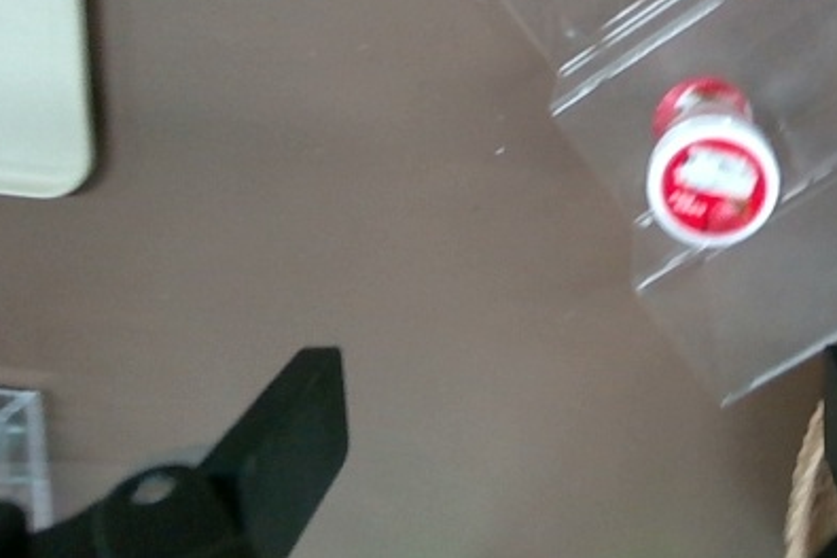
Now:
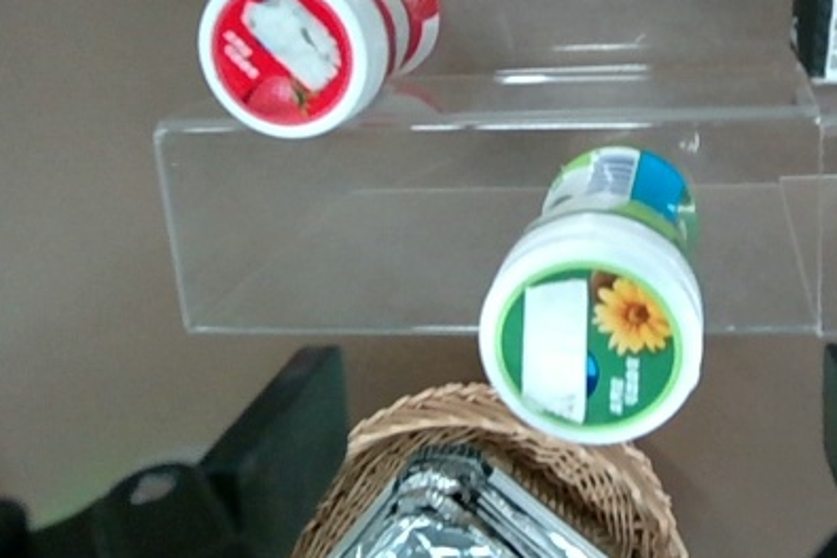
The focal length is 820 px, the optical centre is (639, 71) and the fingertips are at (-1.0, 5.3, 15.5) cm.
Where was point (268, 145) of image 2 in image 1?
[716, 255]
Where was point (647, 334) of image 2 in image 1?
out of view
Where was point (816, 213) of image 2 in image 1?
out of view
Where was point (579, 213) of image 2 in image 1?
out of view
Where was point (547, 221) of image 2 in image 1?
out of view
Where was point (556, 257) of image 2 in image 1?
out of view
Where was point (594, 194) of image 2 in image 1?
out of view
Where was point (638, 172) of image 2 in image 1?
out of view
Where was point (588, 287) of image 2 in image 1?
out of view
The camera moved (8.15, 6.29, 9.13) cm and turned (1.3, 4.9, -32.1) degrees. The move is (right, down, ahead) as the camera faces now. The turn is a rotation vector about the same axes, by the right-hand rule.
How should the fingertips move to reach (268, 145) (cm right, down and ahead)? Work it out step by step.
Match in image 1: (716, 255)
Lens distortion: small
Corrected for the turn = (716, 255) rotated by (-1.3, -4.9, 32.1) degrees = (534, 268)
Shift in x = 534 − 268 = 266 px
Pixels from centre = 534 − 639 = -105 px
Depth = (focal length × move right − pixels from centre × move ahead) / shift = (820 × 8.15 − (-105) × 9.13) / 266 = (6683 − (-958.65)) / 266 = 7641.65 / 266 = 28.7 cm
Right of the camera = (x − centre x) × depth / focal length = (268 − 639) × 28.7 / 820 = -13.0 cm
Down from the camera = (y − centre y) × depth / focal length = (145 − 71) × 28.7 / 820 = 2.6 cm
Offset = (right, down, depth) − fingertips = (-13.0, 2.6, 28.7) − (-1.0, 5.3, 15.5) = (-12.0, -2.7, 13.2) cm
Is that point where the fingertips would close? no
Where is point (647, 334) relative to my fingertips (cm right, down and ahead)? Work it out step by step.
Match in image 1: out of view, so can't triangulate
Depth by eye ≈ 19.4 cm
Right of the camera = (x − centre x) × depth / focal length = (647 − 639) × 19.4 / 820 = 0.2 cm
Down from the camera = (y − centre y) × depth / focal length = (334 − 71) × 19.4 / 820 = 6.2 cm
Offset = (right, down, depth) − fingertips = (0.2, 6.2, 19.4) − (-1.0, 5.3, 15.5) = (1.2, 0.9, 3.9) cm
Is that point where the fingertips would close? no
